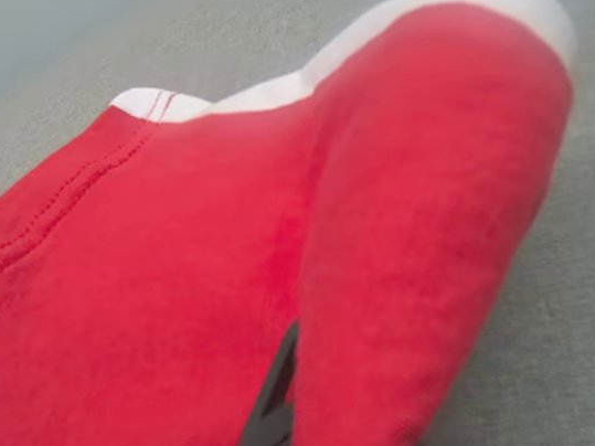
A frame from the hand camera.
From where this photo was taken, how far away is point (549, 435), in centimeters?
11 centimeters
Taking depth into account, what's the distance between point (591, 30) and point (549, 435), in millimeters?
122 millimeters
